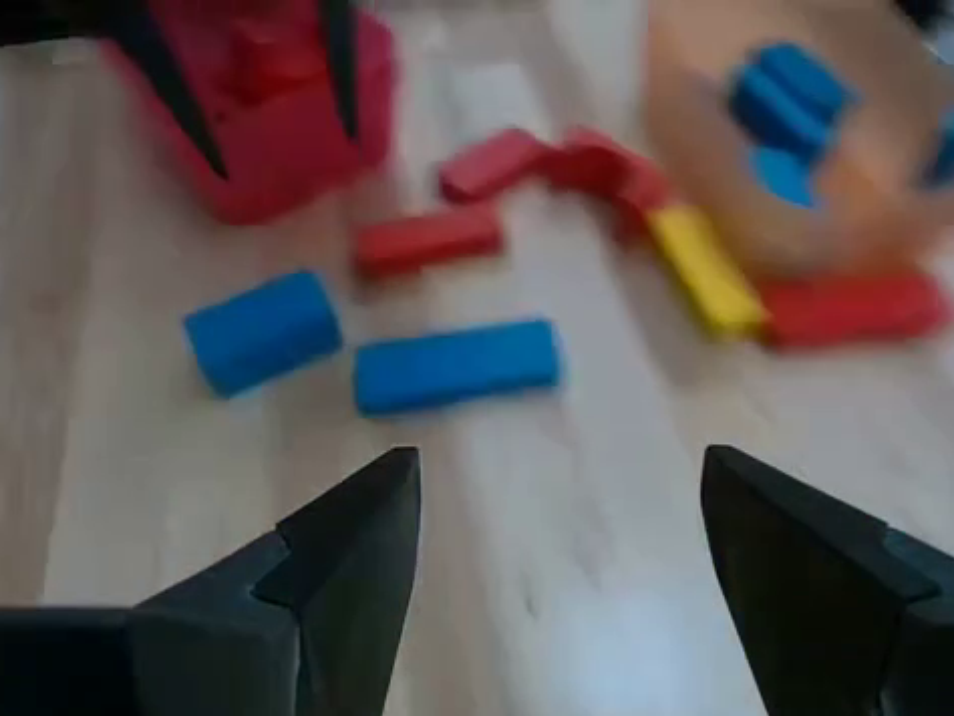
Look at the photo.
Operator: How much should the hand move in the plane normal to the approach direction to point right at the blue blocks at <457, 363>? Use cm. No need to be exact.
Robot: It's 3 centimetres left and 4 centimetres down in the gripper's frame.
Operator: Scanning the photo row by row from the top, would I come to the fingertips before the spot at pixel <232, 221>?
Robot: No.
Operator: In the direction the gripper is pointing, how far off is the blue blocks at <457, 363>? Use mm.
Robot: Roughly 173 millimetres ahead of the tips.
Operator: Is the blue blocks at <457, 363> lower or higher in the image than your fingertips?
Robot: In the image, the blue blocks at <457, 363> appears higher than the fingertips.
